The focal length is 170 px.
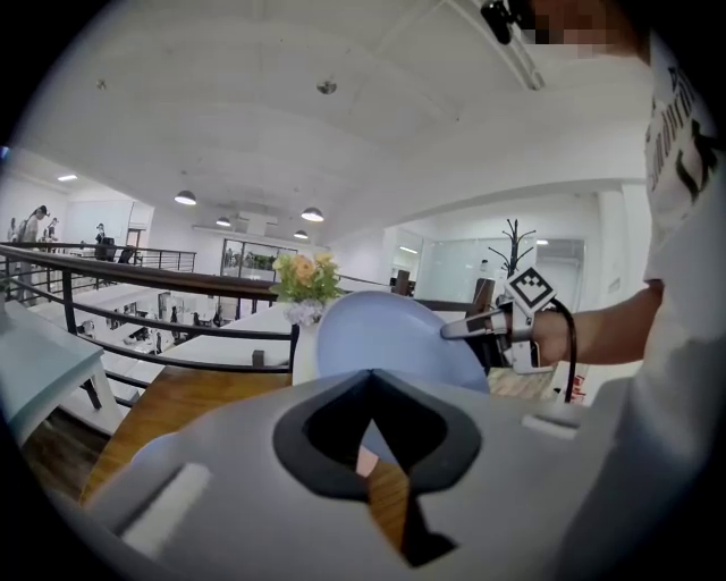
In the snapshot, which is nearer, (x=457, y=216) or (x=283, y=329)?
(x=283, y=329)

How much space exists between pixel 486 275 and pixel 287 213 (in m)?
6.338

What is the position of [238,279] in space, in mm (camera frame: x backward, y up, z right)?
(-589, 36, -508)

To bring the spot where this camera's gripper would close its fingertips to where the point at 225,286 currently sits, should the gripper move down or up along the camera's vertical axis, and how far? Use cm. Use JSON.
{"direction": "up", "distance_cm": 6.2}

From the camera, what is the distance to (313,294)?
405 millimetres

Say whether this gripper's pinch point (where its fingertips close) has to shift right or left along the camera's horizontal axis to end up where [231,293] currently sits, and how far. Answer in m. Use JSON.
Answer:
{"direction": "left", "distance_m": 0.532}

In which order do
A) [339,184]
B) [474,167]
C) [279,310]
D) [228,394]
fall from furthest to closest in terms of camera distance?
[339,184]
[279,310]
[474,167]
[228,394]

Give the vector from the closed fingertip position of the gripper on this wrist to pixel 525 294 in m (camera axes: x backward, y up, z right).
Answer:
(-0.085, 0.045, 0.223)

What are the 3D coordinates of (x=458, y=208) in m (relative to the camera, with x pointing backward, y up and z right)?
(-1.886, 1.013, 1.158)

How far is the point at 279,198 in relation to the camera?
4615 mm

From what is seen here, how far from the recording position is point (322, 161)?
10.489ft

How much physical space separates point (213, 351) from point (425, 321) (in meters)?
2.548

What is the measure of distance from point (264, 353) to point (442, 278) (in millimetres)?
3924

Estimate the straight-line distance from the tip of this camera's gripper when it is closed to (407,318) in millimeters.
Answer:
191

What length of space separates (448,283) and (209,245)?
799.5 centimetres

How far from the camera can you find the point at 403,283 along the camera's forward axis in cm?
271.6

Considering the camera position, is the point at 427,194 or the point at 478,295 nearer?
the point at 478,295

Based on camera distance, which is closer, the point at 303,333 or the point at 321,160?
the point at 303,333

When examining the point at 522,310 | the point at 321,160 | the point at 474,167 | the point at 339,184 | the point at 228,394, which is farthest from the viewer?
the point at 339,184

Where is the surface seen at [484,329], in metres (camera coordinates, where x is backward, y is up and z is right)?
(-0.229, -0.063, 0.182)

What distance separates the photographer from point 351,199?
4430 mm

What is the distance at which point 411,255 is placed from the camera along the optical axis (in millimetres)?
4327

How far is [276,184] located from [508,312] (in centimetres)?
542.9

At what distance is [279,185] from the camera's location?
157.25 inches

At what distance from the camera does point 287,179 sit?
3775 millimetres

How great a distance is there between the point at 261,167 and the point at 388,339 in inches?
196.03

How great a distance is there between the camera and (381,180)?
318.1cm
